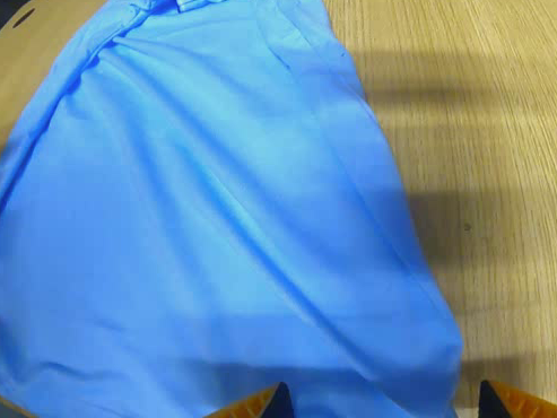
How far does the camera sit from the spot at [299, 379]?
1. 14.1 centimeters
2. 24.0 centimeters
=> 1
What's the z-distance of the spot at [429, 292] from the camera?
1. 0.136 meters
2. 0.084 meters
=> 1
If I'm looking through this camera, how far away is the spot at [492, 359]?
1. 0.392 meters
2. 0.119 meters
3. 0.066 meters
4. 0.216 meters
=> 2
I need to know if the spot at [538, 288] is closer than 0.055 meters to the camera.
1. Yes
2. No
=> 2
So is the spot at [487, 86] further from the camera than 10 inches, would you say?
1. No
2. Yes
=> 1
